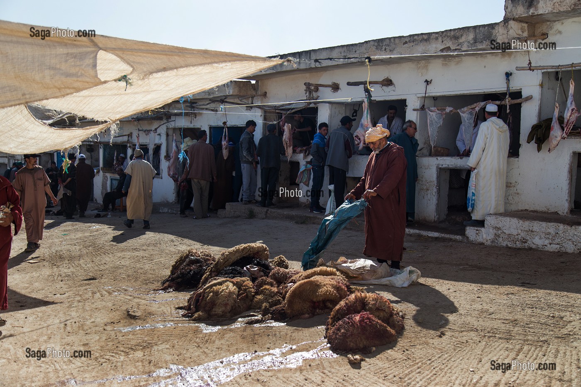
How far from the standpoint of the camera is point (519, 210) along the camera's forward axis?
24.1 ft

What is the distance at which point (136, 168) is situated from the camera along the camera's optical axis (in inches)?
400

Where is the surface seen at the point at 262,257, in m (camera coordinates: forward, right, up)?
(5.85, -0.34, -0.79)

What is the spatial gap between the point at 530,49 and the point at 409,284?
412 cm

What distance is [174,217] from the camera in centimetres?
1222

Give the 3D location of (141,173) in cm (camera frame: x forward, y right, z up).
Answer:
(1017, -319, 43)

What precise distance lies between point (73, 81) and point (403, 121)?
25.1 ft

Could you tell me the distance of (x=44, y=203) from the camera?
8.44 m

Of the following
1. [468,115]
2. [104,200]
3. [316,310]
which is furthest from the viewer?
[104,200]

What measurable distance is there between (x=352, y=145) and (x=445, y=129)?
1.78 meters

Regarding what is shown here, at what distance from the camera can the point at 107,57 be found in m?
3.58

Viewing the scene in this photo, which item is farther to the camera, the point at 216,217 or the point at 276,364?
the point at 216,217

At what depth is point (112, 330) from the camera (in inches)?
176

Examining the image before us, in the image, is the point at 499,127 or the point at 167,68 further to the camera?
the point at 499,127

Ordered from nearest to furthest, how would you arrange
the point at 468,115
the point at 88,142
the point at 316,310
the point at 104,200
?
the point at 316,310, the point at 468,115, the point at 104,200, the point at 88,142

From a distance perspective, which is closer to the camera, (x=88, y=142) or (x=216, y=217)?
(x=216, y=217)

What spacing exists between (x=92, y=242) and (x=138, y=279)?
2.97 m

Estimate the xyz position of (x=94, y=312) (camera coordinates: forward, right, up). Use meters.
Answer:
(5.02, -2.07, -1.26)

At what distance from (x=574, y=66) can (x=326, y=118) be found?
4.95 m

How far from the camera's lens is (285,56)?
11.2 meters

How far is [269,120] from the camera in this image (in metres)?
12.1

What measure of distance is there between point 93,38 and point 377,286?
365cm

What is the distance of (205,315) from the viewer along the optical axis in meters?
4.60
